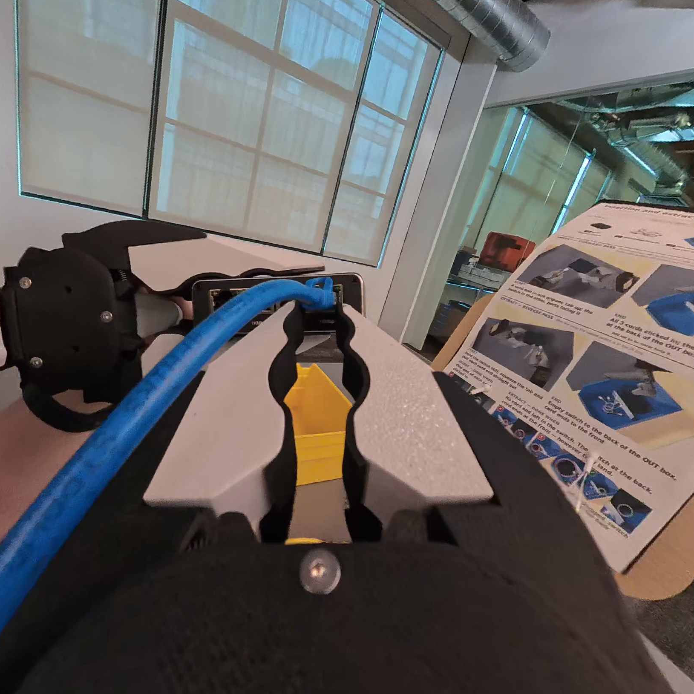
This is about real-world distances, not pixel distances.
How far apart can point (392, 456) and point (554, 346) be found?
0.456 m

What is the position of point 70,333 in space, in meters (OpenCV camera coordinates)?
(-0.141, -0.007, 0.165)

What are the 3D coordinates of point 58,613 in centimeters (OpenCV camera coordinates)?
(-4.2, 3.8, 4.9)

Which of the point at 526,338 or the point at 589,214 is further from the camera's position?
the point at 589,214

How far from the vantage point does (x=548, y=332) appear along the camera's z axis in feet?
1.523

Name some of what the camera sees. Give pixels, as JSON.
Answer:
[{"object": "blue cord", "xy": [146, 384]}]

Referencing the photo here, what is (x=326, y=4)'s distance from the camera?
247.8cm

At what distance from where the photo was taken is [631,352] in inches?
15.72

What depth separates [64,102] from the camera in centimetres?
195.7

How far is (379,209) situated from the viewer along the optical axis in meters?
3.472

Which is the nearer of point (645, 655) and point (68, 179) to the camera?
point (645, 655)

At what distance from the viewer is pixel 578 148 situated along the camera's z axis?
4639 millimetres

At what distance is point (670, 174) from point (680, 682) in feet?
20.180

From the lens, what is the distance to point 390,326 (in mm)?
3831

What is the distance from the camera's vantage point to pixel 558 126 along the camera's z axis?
413.8 centimetres

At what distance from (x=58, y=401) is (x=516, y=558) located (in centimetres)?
29.2

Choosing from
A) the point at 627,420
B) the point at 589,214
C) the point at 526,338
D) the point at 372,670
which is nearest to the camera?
the point at 372,670

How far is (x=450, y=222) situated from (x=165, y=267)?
150.03 inches
